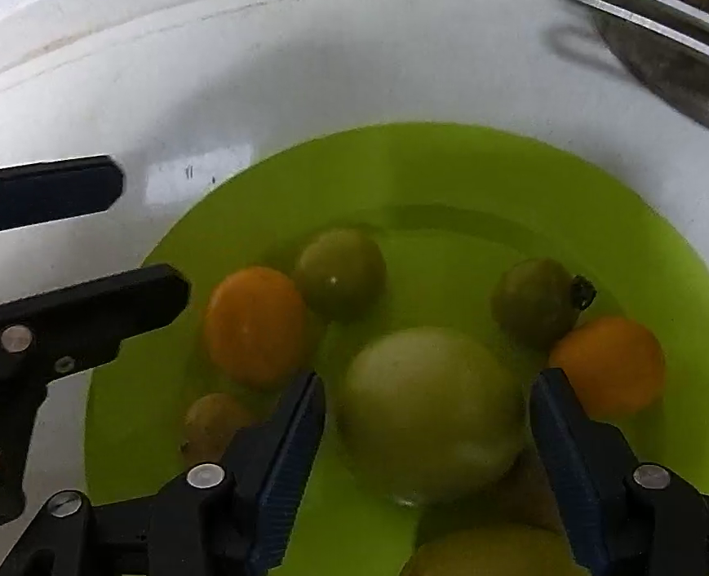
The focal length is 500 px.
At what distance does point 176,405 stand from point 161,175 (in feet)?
0.374

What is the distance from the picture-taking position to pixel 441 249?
0.581ft

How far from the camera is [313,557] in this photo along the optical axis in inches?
5.41

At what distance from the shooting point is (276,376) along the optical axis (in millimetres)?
151

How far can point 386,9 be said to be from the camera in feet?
0.844

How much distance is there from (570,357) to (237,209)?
0.411 ft

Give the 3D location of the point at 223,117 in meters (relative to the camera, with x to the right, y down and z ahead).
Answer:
(-0.066, -0.081, 0.231)

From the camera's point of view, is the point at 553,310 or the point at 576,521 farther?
the point at 553,310

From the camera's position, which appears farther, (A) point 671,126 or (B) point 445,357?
(A) point 671,126

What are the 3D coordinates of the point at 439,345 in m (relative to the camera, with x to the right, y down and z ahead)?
(0.019, 0.013, 0.111)

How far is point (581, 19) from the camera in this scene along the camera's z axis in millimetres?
239

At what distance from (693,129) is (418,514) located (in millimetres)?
214

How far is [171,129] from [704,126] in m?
0.267

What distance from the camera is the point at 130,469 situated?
14.5 centimetres

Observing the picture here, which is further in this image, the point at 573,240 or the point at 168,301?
the point at 573,240

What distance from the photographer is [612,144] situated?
0.647 ft

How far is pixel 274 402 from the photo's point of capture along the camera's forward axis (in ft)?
0.527
